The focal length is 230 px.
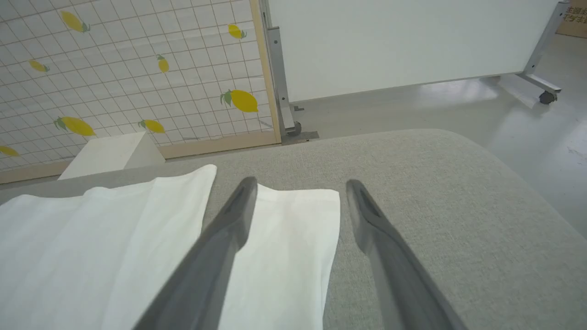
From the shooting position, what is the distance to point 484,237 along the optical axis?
0.21 m

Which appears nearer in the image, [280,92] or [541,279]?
[541,279]

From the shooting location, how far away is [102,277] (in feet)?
0.67

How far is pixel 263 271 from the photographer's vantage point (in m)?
0.20

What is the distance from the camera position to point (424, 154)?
299mm

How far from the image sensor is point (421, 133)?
33.9 centimetres

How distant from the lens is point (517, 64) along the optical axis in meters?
0.97

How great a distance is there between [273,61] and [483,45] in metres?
0.86

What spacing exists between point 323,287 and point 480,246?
14.9 centimetres

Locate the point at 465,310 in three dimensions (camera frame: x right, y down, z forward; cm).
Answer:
(13.0, 11.0, 16.7)

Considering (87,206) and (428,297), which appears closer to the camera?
(428,297)

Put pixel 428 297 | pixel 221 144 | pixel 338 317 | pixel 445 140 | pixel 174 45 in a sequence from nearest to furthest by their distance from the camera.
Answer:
1. pixel 428 297
2. pixel 338 317
3. pixel 445 140
4. pixel 174 45
5. pixel 221 144

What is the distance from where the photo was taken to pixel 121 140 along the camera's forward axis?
787mm

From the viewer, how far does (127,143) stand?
2.537ft

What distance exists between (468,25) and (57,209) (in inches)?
50.05

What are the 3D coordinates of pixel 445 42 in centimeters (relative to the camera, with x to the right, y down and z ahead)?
(60.3, -48.6, 87.7)

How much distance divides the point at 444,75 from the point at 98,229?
1.23m

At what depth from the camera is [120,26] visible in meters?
0.59

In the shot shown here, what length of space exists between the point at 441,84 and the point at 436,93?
9.6 centimetres

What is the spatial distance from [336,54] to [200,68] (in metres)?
0.50

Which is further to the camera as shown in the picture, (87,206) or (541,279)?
(87,206)

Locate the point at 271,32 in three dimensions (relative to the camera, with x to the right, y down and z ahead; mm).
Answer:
(-77, -462, 778)

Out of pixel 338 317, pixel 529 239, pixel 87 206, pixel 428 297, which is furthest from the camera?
pixel 87 206
